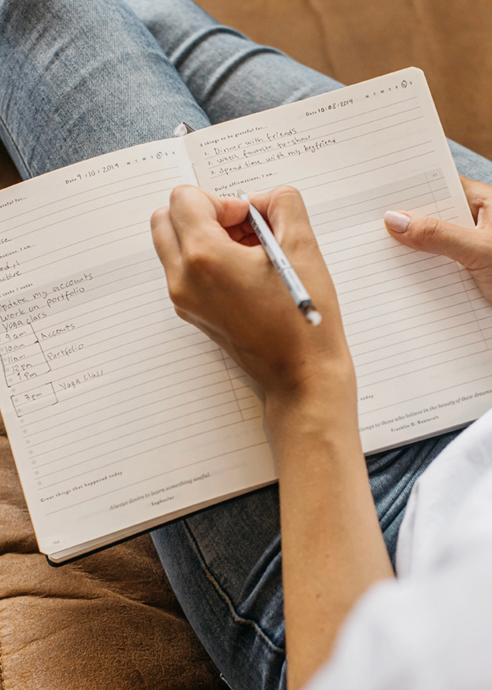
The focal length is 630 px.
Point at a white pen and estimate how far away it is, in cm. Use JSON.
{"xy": [281, 263], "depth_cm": 33.8}
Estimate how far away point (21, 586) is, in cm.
47.0
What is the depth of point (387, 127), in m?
0.445
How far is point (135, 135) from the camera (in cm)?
47.8
